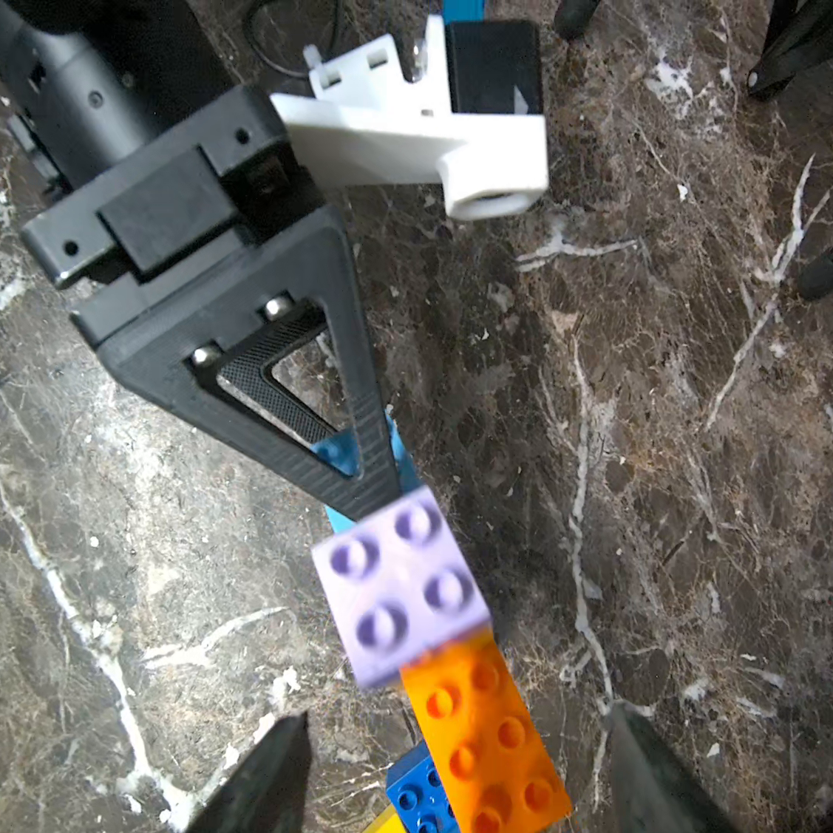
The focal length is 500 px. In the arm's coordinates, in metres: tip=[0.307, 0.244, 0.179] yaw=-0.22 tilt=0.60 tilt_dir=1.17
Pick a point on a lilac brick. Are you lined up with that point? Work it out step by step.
Lilac brick: at (395, 577)
Where the gripper would land if it went straight down: (433, 667)
Offset right in the image ~ -0.012 m
Offset up in the image ~ 0.024 m
Image right, in the arm's axes = (cos(yaw), sin(yaw)) = (cos(-0.22), sin(-0.22)) = (0.976, -0.218)
Image up, in the arm's axes = (-sin(yaw), cos(yaw)) = (0.218, 0.976)
Move = offset right * image right + offset up * image up = -0.012 * (0.976, -0.218) + 0.024 * (0.218, 0.976) = (-0.006, 0.026) m
Target = tip + move = (0.307, 0.244) + (-0.006, 0.026) = (0.301, 0.270) m
Length of the move = sqrt((-0.006)**2 + 0.026**2) = 0.027 m
Lined up (within 0.02 m)? 0.027 >= 0.02, so no
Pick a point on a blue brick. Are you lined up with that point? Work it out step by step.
Blue brick: at (415, 792)
Where the gripper would land if it went straight down: (433, 667)
Offset right in the image ~ 0.000 m
Offset up in the image ~ -0.080 m
Image right, in the arm's axes = (cos(yaw), sin(yaw)) = (cos(-0.22), sin(-0.22)) = (0.976, -0.218)
Image up, in the arm's axes = (-sin(yaw), cos(yaw)) = (0.218, 0.976)
Move = offset right * image right + offset up * image up = 0.000 * (0.976, -0.218) + (-0.080) * (0.218, 0.976) = (-0.017, -0.078) m
Target = tip + move = (0.307, 0.244) + (-0.017, -0.078) = (0.290, 0.166) m
Length of the move = sqrt((-0.017)**2 + (-0.078)**2) = 0.080 m
Lined up (within 0.02 m)? 0.080 >= 0.02, so no
